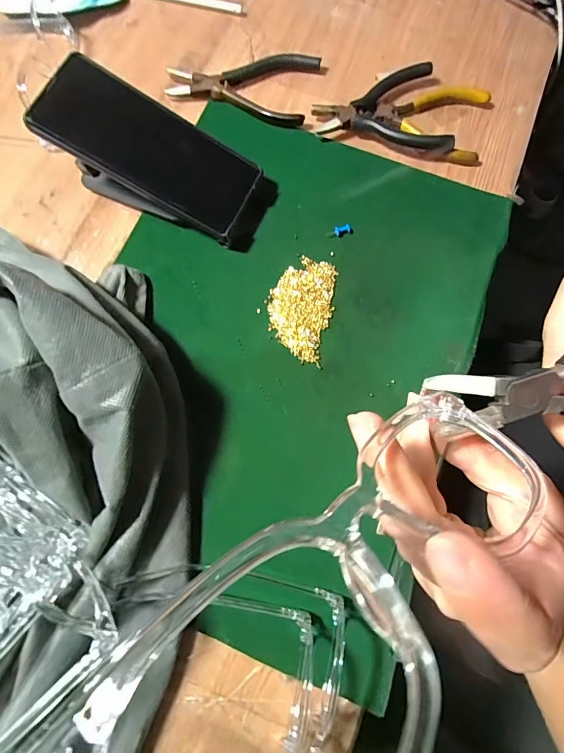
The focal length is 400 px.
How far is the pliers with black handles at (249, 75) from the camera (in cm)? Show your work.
Edge pixels: (164, 92), (304, 115)
True size across the view: about 13.8 cm
Apparent size = sqrt((304 - 164)^2 + (115 - 92)^2) = 142 px
Depth = focal length * true size / apparent size = 400 * 13.8 / 142 = 38.9 cm
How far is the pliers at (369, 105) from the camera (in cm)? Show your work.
Edge pixels: (319, 135), (453, 135)
True size across the view: about 12.7 cm
Apparent size = 453 - 319 = 134 px
Depth = focal length * true size / apparent size = 400 * 12.7 / 134 = 37.9 cm
